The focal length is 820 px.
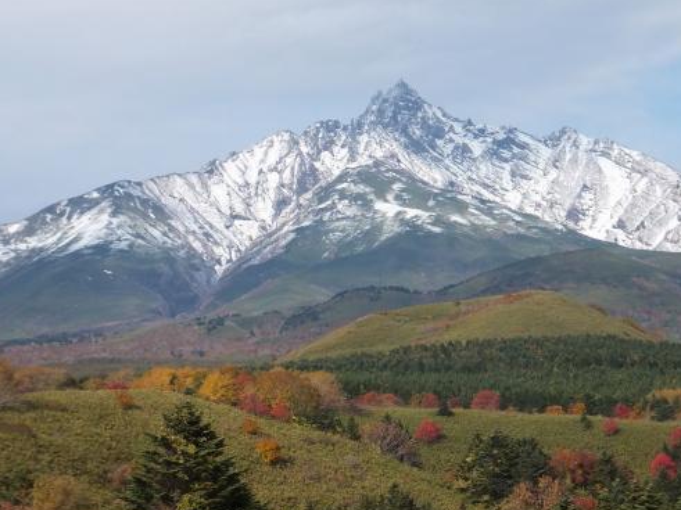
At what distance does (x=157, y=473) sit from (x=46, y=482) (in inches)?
1228

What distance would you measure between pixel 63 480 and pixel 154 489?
30.5 metres

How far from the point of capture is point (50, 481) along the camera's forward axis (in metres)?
71.4

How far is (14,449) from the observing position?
262 feet

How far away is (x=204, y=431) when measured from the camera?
1794 inches

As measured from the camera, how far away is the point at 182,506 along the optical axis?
42.1m

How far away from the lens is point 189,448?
4412cm

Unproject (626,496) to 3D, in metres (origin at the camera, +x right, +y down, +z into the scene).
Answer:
(22.93, 19.42, 64.05)

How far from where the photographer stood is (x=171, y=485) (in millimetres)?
44989

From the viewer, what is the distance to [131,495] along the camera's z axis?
4643cm

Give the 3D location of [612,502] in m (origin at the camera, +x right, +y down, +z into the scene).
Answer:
(25.29, 23.03, 74.31)

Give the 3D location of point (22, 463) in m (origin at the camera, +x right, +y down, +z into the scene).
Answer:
(-29.45, 19.43, 77.36)

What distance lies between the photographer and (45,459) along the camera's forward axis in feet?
263

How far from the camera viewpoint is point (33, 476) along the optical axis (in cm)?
7525
